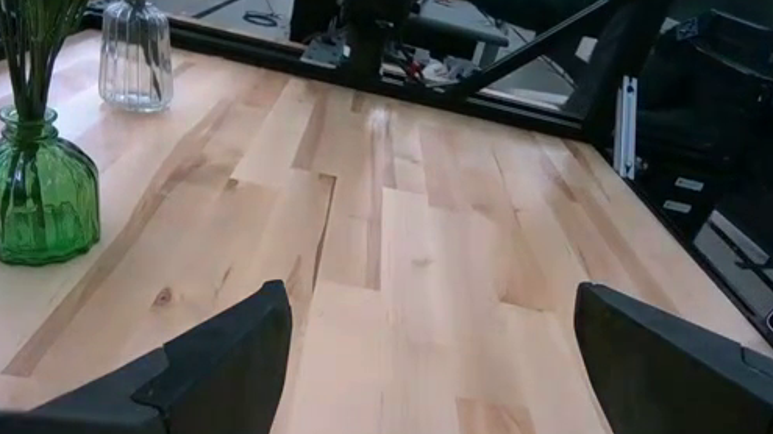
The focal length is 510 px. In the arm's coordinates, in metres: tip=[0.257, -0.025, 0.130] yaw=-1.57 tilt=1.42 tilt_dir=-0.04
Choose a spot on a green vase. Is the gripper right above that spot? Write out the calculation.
Green vase: at (27, 178)
Going straight down, the gripper lands: below the image
Offset right in the image ~ -0.195 m
Offset up in the image ~ 0.166 m
Image right, in the arm's axes = (cos(yaw), sin(yaw)) = (cos(-1.57), sin(-1.57)) = (0.001, -1.000)
Image up, in the arm's axes = (-sin(yaw), cos(yaw)) = (1.000, 0.001)
Move = offset right * image right + offset up * image up = -0.195 * (0.001, -1.000) + 0.166 * (1.000, 0.001) = (0.166, 0.195) m
Target = tip + move = (0.257, -0.025) + (0.166, 0.195) = (0.423, 0.170) m
Distance to move = sqrt(0.166**2 + 0.195**2) = 0.256 m
Lined up (within 0.02 m)? 0.256 >= 0.02, so no
